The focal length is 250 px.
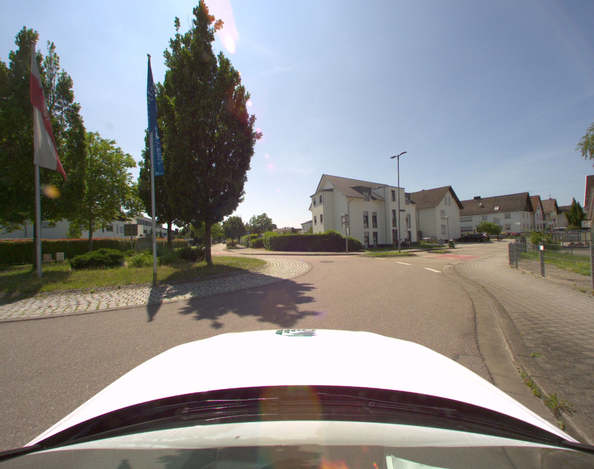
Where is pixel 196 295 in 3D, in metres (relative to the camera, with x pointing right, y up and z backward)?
(-2.56, -1.53, -6.20)

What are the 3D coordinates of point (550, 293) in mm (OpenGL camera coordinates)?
(6036, -1377, -5962)

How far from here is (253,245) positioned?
133 ft

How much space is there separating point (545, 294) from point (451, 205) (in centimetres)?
5028

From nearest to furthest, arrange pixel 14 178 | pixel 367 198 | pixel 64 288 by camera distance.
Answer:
pixel 64 288 → pixel 14 178 → pixel 367 198

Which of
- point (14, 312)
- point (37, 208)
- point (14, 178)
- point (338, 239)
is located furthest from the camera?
point (338, 239)

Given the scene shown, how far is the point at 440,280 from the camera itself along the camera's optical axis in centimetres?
813

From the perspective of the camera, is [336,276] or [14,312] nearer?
[14,312]

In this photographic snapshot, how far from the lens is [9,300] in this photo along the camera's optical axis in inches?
234

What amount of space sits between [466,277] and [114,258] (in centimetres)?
1383

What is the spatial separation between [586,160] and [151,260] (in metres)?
28.7

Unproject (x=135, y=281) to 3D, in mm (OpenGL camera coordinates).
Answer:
(-5102, -1455, -7665)

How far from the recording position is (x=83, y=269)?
9824mm

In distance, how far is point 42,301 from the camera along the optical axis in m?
5.78

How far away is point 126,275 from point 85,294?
6.84ft

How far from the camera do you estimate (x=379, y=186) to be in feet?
140

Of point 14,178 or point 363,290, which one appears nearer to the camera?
point 363,290

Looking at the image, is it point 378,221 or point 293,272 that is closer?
point 293,272

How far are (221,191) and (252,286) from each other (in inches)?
184

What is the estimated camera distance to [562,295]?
5.67m

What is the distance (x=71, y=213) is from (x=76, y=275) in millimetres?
3710

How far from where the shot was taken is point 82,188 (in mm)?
10501

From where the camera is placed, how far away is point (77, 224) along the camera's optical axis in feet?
85.4
